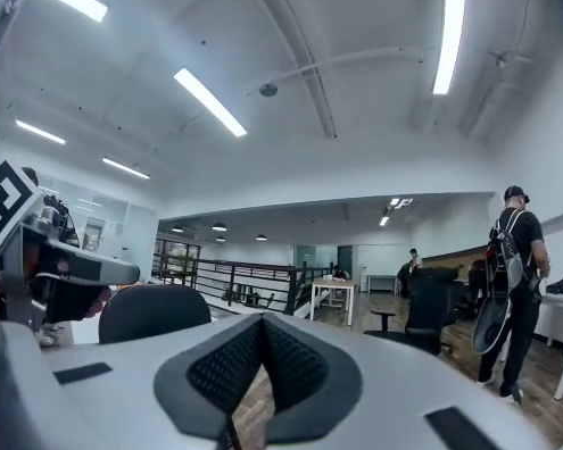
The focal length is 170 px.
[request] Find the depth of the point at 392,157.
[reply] 2.6 m
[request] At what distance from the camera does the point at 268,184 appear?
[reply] 3.4 m
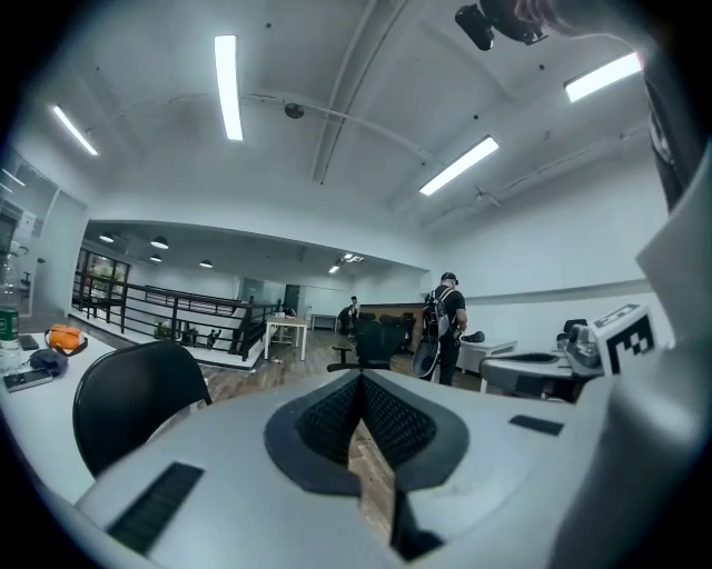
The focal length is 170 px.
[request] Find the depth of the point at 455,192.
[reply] 2.6 m
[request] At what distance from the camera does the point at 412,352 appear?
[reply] 4.1 m
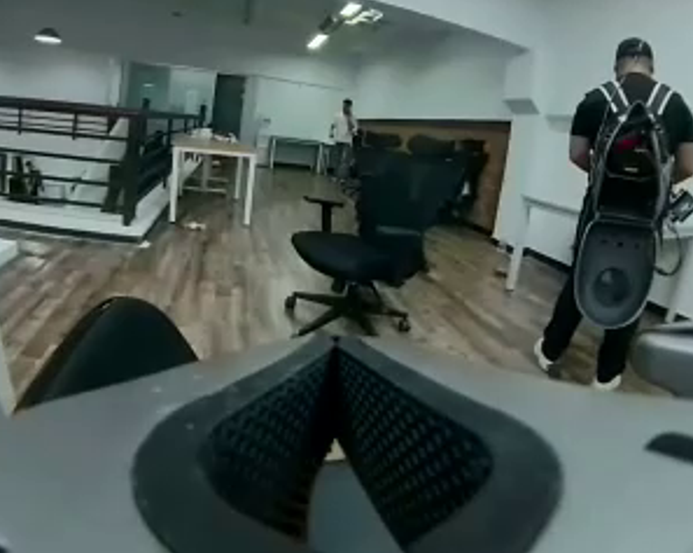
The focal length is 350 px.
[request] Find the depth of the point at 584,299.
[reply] 1.5 m
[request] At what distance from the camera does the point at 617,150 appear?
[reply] 1.2 m
